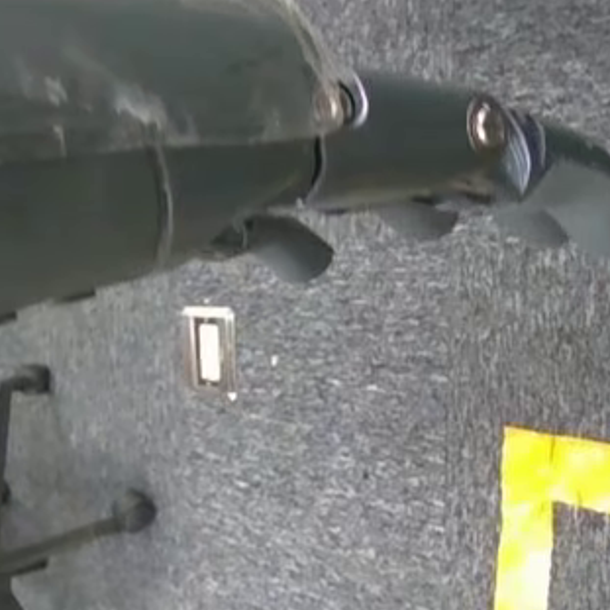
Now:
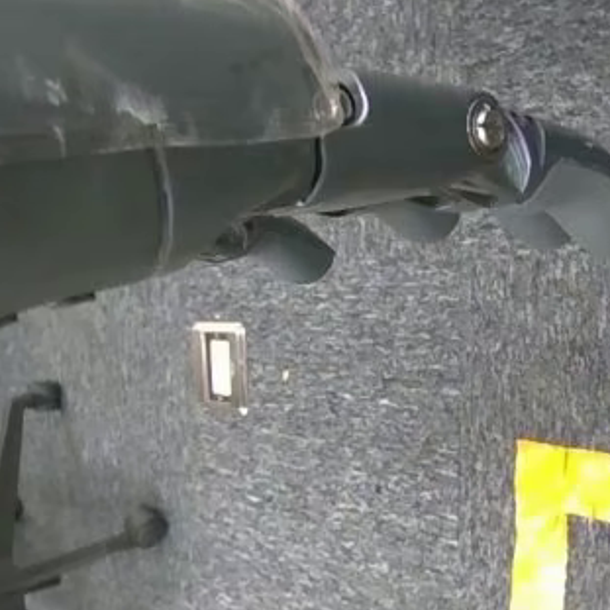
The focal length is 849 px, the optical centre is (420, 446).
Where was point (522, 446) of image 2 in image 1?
[509, 433]
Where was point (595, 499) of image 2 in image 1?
[580, 486]
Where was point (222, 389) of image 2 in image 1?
[211, 374]
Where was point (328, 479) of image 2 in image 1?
[316, 465]
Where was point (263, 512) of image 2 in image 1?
[251, 498]
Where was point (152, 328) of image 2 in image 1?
[141, 312]
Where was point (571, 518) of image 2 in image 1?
[557, 506]
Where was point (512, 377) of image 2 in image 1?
[500, 364]
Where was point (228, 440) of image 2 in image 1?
[216, 425]
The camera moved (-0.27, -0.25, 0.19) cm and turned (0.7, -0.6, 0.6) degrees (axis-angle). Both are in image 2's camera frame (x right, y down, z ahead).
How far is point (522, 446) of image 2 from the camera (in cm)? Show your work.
In image 1: (509, 433)
Lens distortion: small
With the camera's turn undone = (509, 433) rotated by (-0.7, 0.6, -0.6) degrees = (518, 442)
Parallax in x = 518 - 522 = -4 px, too small to triangulate
Depth ≈ 60.2 cm
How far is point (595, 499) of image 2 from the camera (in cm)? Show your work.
In image 1: (580, 486)
Lens distortion: small
With the camera's turn undone = (580, 486) rotated by (-0.7, 0.6, -0.6) degrees = (590, 495)
Parallax in x = 590 - 595 = -5 px, too small to triangulate
Depth ≈ 56.4 cm
